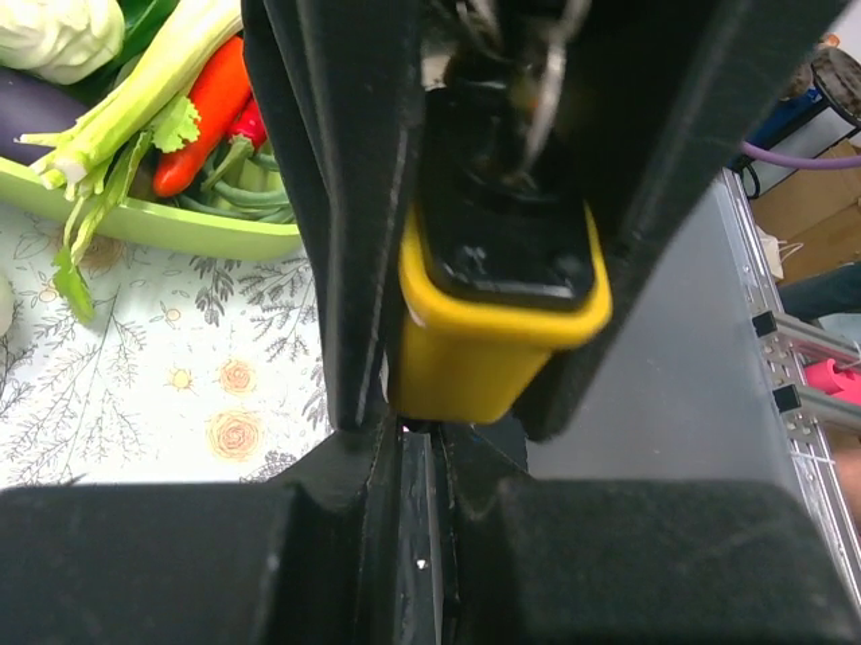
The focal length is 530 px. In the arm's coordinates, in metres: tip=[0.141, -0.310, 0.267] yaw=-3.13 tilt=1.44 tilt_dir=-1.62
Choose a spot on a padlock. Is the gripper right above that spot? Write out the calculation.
Padlock: at (506, 285)
Spot straight below the gripper: (415, 391)
Gap right in the image ≈ -0.023 m, after correcting for the viewing angle (in raw pixels, the point is right of the landing spot)
Gap up in the image ≈ -0.024 m, after correcting for the viewing angle (in raw pixels, the point is above the landing spot)
Image right, in the arm's axes = (cos(yaw), sin(yaw)) = (cos(-3.13), sin(-3.13)) = (-1.000, -0.012)
Image up, in the arm's axes = (-sin(yaw), cos(yaw)) = (0.012, -1.000)
Move = gap right * image right + gap up * image up = -0.023 * (-1.000, -0.012) + (-0.024) * (0.012, -1.000) = (0.023, 0.024) m
New position = tip + move = (0.141, -0.310) + (0.023, 0.024) = (0.164, -0.286) m
Length of the move = sqrt(0.023^2 + 0.024^2) = 0.033 m
Lined up (within 0.02 m)? 0.033 >= 0.02, so no
